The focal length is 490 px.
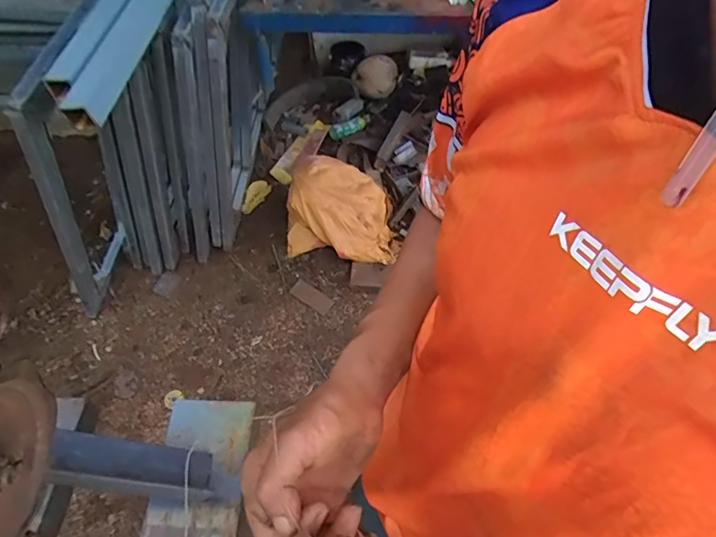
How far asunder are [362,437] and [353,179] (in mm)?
1441

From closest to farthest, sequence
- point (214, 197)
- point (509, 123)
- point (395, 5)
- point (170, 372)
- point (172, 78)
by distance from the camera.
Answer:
point (509, 123), point (172, 78), point (395, 5), point (170, 372), point (214, 197)

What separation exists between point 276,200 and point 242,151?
231mm

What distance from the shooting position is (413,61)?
7.433 feet

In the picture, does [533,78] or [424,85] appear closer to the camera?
[533,78]

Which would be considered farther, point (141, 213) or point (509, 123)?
point (141, 213)

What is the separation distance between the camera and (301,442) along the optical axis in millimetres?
298

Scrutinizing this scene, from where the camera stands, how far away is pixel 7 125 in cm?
227.2

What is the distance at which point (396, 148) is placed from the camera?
1967 millimetres

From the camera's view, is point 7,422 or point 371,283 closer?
point 7,422

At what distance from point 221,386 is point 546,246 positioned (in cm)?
144.4

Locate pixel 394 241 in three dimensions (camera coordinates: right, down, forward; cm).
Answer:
(13.3, -10.0, 178.3)

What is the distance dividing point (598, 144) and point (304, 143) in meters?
2.00

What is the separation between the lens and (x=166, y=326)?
5.318 ft

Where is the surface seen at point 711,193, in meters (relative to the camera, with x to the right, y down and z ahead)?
(0.104, -0.022, 0.143)

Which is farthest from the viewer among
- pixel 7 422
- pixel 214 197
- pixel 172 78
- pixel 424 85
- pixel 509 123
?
pixel 424 85

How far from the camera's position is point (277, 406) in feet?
4.77

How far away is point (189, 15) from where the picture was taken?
1.14 meters

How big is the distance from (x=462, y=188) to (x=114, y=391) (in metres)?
1.52

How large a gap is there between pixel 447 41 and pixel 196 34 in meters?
1.48

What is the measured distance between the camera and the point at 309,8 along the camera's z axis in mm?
1374

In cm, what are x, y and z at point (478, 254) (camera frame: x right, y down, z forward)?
(6.0, -0.7, 24.3)

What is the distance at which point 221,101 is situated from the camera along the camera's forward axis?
142.3cm
